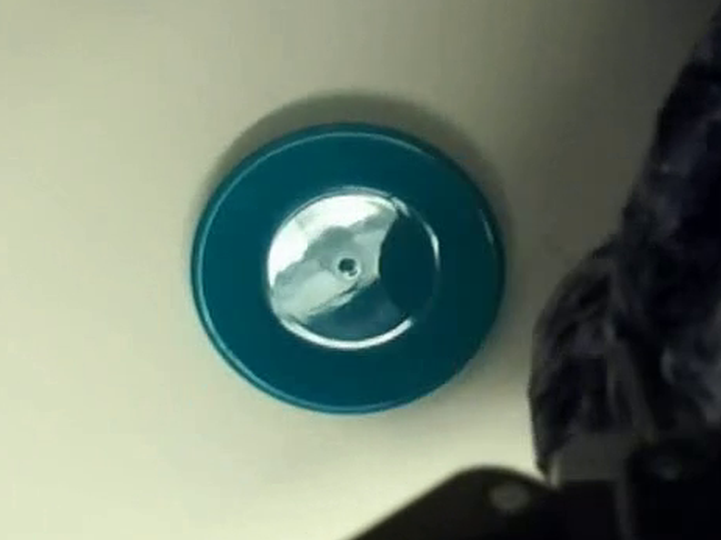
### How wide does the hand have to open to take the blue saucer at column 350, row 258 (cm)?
10 centimeters

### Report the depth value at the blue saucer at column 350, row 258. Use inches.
14 inches

